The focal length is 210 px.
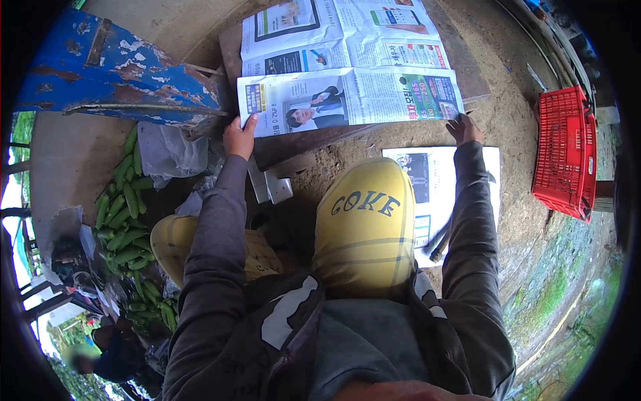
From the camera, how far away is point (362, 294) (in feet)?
0.927

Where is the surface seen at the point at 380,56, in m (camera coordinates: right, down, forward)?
(0.153, -0.351, 0.389)

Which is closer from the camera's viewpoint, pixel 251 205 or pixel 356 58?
pixel 356 58

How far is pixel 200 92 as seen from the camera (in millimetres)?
359

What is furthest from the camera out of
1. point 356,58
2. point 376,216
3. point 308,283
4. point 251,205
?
point 251,205

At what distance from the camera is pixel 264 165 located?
46.3cm

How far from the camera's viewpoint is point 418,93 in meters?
0.393

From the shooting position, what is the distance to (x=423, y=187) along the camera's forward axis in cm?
63.2

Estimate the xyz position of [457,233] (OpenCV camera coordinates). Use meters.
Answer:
(0.269, 0.061, 0.326)

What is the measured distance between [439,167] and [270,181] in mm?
569

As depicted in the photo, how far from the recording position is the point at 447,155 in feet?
1.944

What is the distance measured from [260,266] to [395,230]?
1.024 feet

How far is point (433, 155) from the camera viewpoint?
1.971ft

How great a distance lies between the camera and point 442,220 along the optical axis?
25.17 inches

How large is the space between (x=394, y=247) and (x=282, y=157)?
0.316 metres

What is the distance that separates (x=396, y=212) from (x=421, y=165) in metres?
0.478

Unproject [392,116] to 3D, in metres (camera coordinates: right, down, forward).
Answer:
(0.164, -0.185, 0.398)

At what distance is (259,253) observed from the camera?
1.684 ft

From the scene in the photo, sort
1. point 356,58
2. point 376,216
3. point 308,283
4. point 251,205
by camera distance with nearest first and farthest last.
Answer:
point 376,216, point 308,283, point 356,58, point 251,205

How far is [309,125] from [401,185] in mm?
259

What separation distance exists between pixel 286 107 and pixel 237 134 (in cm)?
12.3

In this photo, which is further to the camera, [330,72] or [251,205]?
[251,205]

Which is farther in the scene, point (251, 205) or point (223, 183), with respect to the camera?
point (251, 205)
